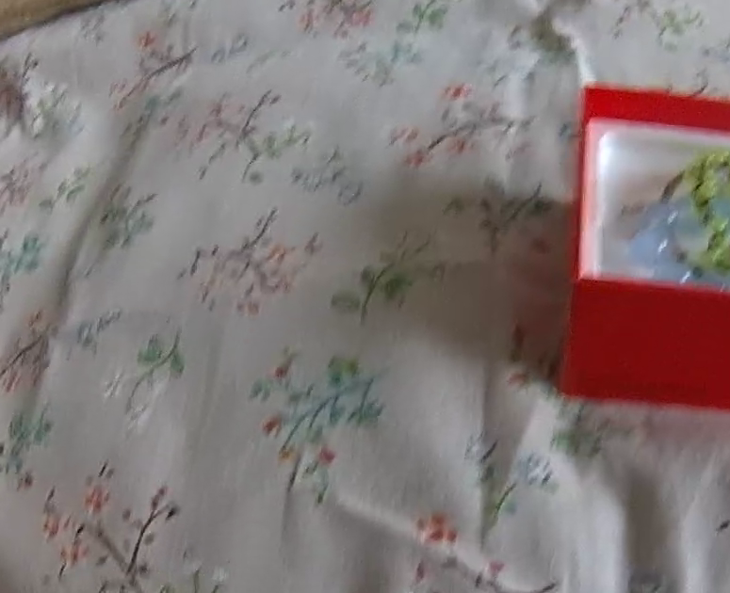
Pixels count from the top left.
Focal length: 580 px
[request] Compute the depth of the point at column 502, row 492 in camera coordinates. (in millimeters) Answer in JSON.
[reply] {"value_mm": 189}
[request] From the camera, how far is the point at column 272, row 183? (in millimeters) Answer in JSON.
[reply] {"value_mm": 298}
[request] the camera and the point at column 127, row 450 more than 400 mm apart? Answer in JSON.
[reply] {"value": false}
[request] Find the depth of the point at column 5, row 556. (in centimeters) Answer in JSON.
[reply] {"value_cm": 21.7}
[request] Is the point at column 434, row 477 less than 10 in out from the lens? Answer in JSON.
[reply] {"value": true}
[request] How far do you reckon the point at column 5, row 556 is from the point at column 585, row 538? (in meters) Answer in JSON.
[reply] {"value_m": 0.204}
